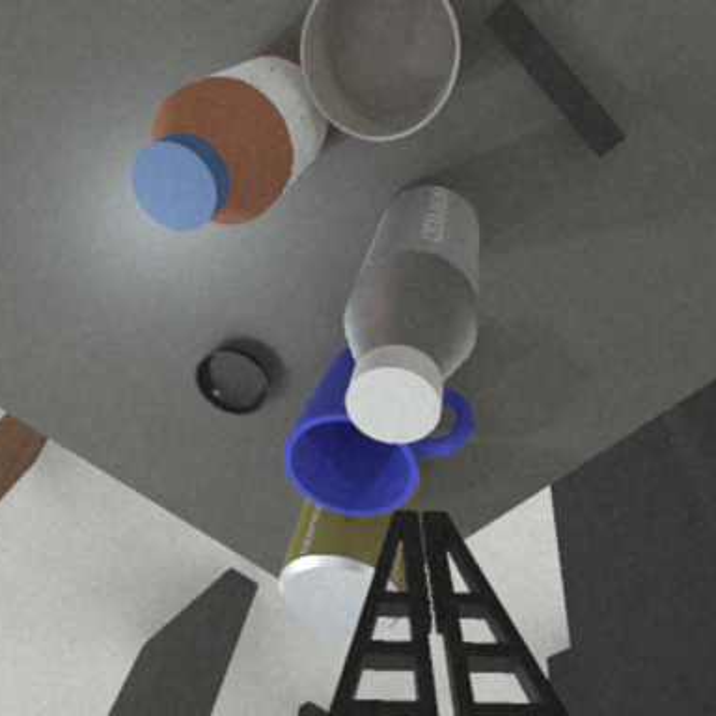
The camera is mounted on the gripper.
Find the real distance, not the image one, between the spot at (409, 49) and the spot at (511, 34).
approx. 2 in
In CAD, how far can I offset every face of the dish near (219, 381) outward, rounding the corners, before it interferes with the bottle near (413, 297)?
approx. 5 in
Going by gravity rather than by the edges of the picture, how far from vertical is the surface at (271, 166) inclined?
approx. 29 deg
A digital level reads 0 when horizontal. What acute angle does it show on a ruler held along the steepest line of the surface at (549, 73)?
approx. 0 deg
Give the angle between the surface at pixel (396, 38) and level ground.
approx. 0 deg
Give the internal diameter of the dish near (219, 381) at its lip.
approx. 2 in
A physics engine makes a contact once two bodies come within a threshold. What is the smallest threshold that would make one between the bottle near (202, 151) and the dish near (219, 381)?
approx. 5 in
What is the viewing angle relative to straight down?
approx. 35 deg
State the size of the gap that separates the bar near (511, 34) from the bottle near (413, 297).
approx. 2 in
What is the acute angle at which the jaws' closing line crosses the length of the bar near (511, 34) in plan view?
approx. 42 deg
